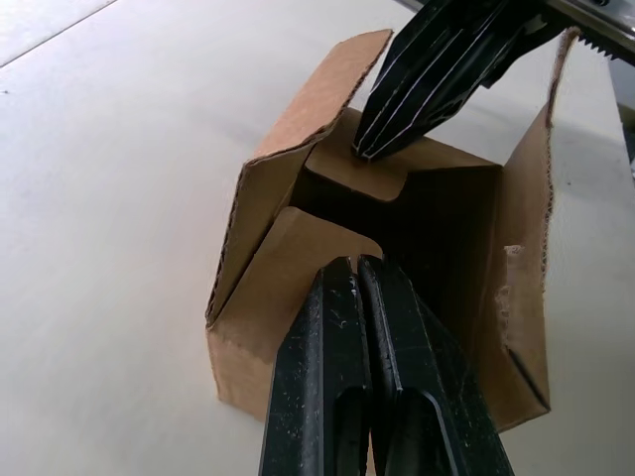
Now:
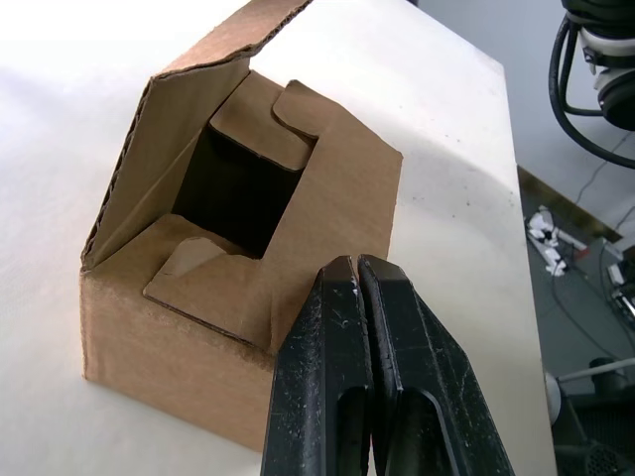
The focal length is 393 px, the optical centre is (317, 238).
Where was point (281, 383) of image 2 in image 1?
on the gripper
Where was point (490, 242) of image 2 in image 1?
[593, 226]
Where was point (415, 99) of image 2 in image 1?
hidden
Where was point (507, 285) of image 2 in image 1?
[618, 273]
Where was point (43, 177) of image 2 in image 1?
[162, 238]
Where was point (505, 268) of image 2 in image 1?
[613, 254]
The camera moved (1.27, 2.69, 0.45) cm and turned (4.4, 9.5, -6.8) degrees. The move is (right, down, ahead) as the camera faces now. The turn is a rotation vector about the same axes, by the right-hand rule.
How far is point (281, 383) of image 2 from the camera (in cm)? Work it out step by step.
Match in image 1: it moves with the camera, so can't triangulate
Depth by eye ≈ 6.0 cm
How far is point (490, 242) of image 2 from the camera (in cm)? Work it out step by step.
Match in image 1: (593, 226)
Lens distortion: small
With the camera's turn undone = (593, 226) rotated by (-4.4, -9.5, 6.8) degrees = (504, 282)
Parallax in y = 282 - 242 = 40 px
Pixels from centre = 282 - 238 = 44 px
Depth = (focal length · move down - pixels from centre · move ahead) / parallax = (393 · 2.69 - 44 · 0.45) / 40 = (1057.17 - 19.8) / 40 = 1037.37 / 40 = 25.9 cm
